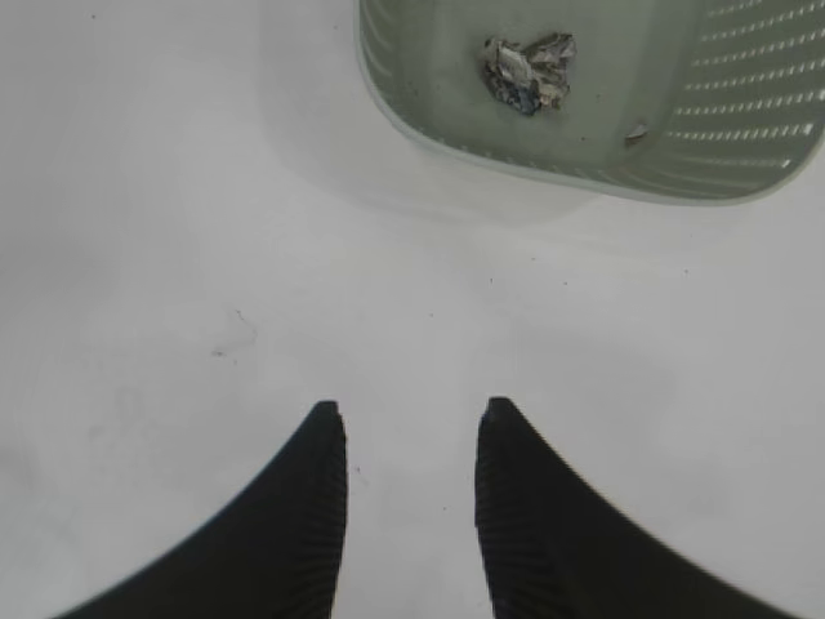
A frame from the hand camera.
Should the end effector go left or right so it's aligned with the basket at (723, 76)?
Right, no doubt.

